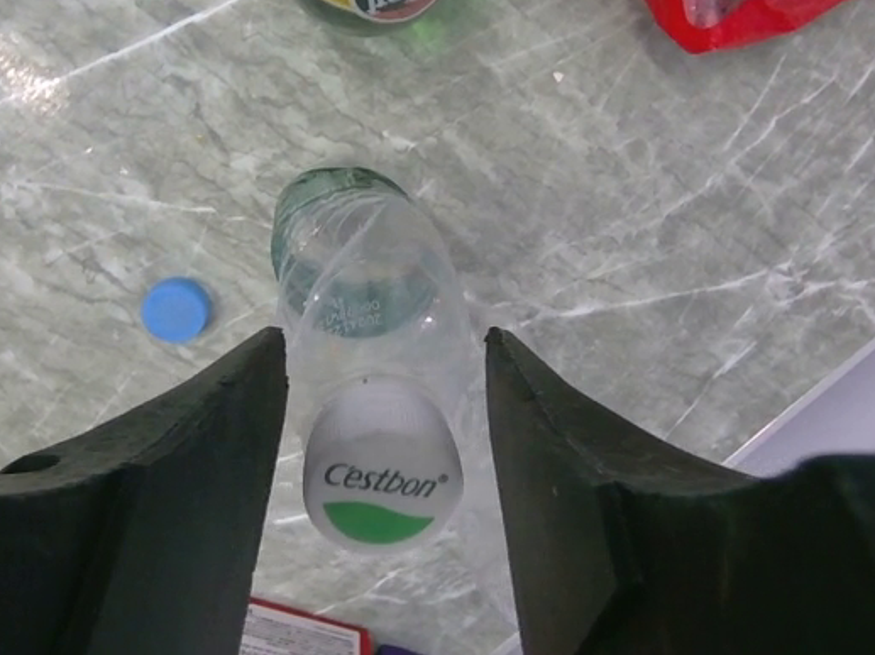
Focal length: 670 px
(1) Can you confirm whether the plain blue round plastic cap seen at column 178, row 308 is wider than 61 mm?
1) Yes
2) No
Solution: 2)
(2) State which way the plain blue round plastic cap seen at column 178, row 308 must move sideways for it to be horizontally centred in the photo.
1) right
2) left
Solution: 1)
